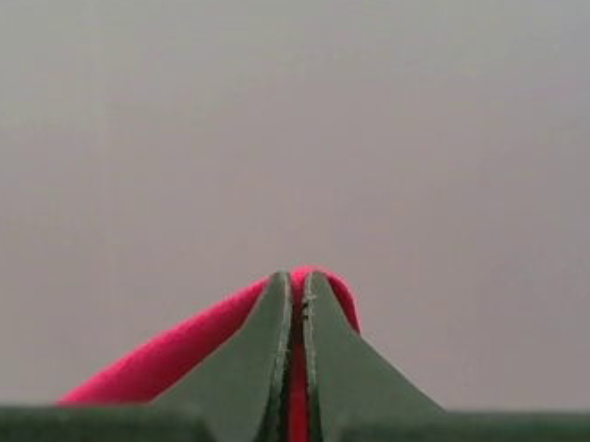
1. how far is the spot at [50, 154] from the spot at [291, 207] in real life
around 34.6 cm
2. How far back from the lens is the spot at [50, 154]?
around 95.1 cm
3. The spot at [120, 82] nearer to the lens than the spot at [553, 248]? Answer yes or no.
no
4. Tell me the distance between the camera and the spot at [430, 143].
around 79.3 cm
